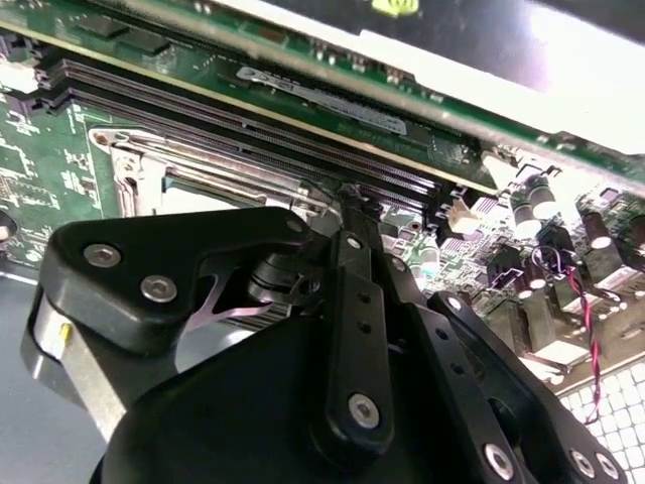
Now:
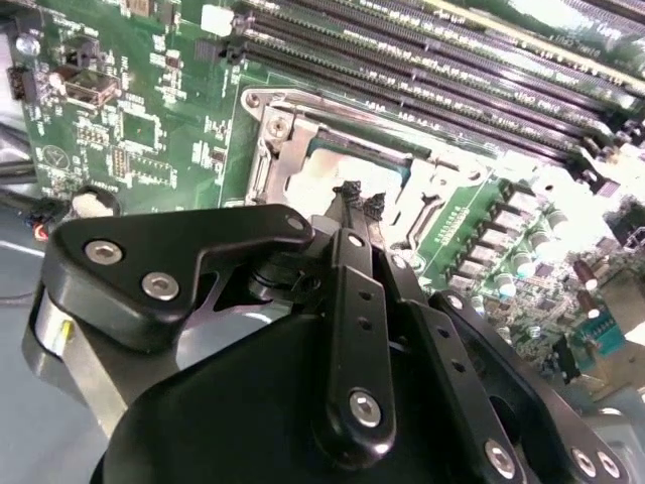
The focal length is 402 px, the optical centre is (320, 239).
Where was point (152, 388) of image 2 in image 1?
on the gripper
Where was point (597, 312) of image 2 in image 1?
hidden
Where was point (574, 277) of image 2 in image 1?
hidden
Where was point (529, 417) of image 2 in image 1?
on the gripper
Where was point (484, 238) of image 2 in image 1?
hidden
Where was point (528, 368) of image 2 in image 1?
on the gripper
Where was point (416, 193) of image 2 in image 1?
hidden
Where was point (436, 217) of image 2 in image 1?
hidden
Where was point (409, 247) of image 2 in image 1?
hidden
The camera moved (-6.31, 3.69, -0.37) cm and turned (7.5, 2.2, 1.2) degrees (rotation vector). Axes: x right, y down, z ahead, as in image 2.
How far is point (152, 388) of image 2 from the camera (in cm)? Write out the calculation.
Match in image 1: it moves with the camera, so can't triangulate
Depth: about 6.0 cm
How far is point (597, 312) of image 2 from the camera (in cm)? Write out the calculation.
Match in image 1: hidden, so can't triangulate
Depth: about 19.2 cm
